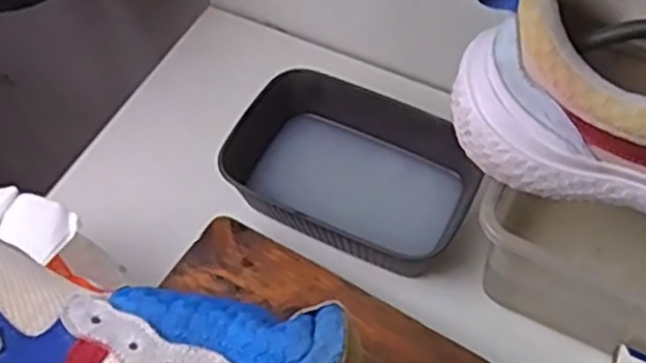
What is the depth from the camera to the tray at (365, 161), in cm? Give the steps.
Edge pixels: (239, 118), (465, 216)
True size across the line of sight ≈ 17.2 cm
Apparent size = √((465 − 239)² + (216 − 118)²) = 246 px
Focal length ≈ 750 px
Distance from the camera = focal length × true size / apparent size = 750 × 17.2 / 246 = 52.4 cm
